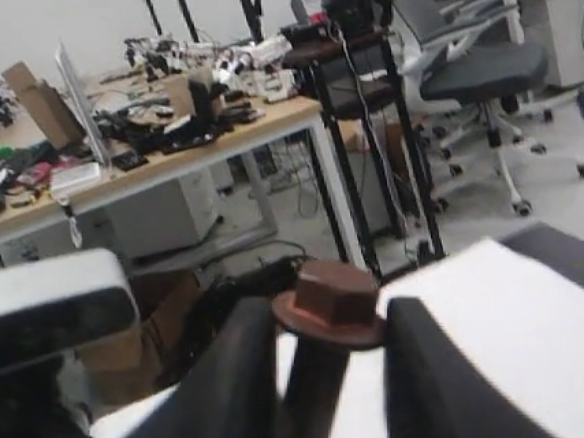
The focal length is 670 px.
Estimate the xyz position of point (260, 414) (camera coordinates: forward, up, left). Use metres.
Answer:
(0.103, -0.029, 0.005)

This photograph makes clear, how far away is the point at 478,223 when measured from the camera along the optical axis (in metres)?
2.589

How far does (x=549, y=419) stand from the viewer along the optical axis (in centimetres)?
53.8

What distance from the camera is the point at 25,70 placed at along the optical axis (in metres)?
2.098

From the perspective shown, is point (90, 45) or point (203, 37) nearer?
point (203, 37)

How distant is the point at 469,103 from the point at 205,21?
97.92 inches

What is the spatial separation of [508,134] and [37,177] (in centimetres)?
197.8

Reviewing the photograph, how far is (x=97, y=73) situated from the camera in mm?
4433

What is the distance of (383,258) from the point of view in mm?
2490

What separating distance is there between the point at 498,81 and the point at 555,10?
123.4 cm

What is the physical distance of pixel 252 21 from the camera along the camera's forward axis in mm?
2108

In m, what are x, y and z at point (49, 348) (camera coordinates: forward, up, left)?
(0.232, -0.042, 0.080)

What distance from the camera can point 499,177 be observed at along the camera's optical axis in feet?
9.429

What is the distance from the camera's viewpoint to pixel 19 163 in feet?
6.861

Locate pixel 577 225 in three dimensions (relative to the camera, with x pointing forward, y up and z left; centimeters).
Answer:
(234.8, -2.2, -101.7)

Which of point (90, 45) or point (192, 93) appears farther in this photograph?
point (90, 45)

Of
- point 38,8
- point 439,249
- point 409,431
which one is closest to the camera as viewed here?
point 409,431

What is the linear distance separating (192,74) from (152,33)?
2.629 meters

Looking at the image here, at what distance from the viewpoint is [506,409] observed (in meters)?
0.083

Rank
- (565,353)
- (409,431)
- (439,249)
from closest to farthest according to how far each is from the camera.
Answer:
(409,431)
(565,353)
(439,249)

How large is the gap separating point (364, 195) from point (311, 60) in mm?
723

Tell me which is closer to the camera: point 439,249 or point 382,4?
point 382,4

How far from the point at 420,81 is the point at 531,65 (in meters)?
0.423
